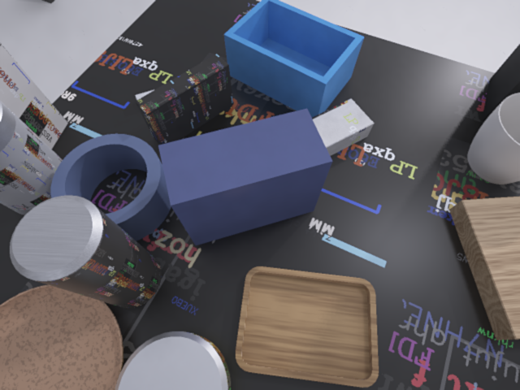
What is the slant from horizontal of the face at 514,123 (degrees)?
80

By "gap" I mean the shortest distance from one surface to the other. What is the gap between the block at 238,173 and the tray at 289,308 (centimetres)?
4.2

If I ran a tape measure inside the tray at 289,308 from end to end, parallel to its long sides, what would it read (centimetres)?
10.8

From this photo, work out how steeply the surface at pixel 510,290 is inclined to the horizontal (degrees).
0

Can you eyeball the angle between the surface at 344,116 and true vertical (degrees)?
90

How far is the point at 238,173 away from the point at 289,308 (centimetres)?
13.5

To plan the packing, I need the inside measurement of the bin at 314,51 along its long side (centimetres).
12.0

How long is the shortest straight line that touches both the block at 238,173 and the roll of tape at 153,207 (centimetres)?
1.3

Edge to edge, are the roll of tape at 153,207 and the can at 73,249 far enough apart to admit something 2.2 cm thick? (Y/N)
N

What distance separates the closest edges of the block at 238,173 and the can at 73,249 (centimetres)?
3.8

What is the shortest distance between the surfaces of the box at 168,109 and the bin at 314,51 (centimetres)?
3.2

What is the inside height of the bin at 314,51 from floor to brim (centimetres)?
5.3

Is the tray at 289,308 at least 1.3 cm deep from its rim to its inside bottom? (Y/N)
N

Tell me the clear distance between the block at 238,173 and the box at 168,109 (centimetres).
6.9

